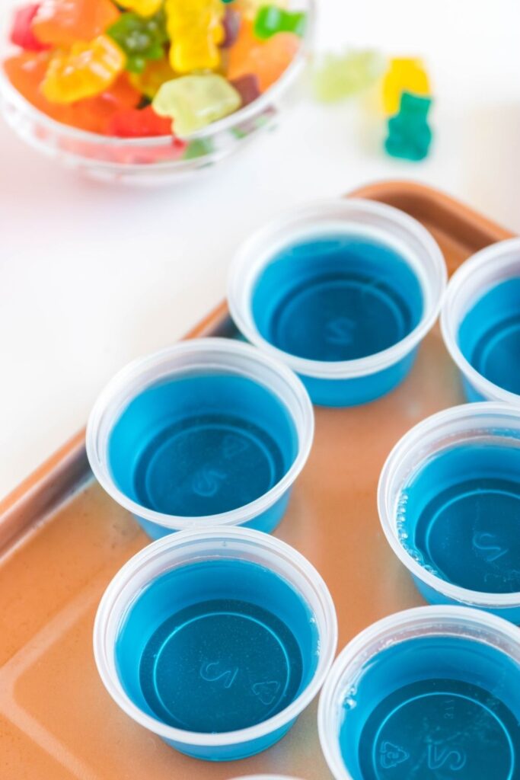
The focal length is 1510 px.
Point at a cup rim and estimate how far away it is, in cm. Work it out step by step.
Pixel: (217, 536)
Edge pixels: (95, 660), (333, 608)
Span in the image = sqrt((333 - 95)^2 + (660 - 608)^2) = 244 px
Real span ≈ 6.0 cm
Distance = focal length * real span / span in the image = 1510 * 6.0 / 244 = 37.1 cm
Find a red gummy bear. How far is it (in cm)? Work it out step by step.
Pixel: (138, 124)
Edge pixels: (106, 124), (170, 124)
Span in the image = 170 - 106 = 64 px
Real span ≈ 1.9 cm
Distance = focal length * real span / span in the image = 1510 * 1.9 / 64 = 44.8 cm
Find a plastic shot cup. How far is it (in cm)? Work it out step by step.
Pixel: (215, 640)
Edge pixels: (96, 658), (334, 621)
Span in the image = sqrt((334 - 96)^2 + (658 - 621)^2) = 241 px
Real span ≈ 6.2 cm
Distance = focal length * real span / span in the image = 1510 * 6.2 / 241 = 38.8 cm
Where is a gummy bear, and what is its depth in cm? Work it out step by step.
Pixel: (196, 101)
Edge pixels: (154, 108), (238, 94)
Span in the image = sqrt((238 - 154)^2 + (108 - 94)^2) = 85 px
Real span ≈ 2.6 cm
Distance = focal length * real span / span in the image = 1510 * 2.6 / 85 = 46.2 cm
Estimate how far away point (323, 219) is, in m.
0.447
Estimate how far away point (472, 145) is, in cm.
48.3
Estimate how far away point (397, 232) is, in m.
0.442
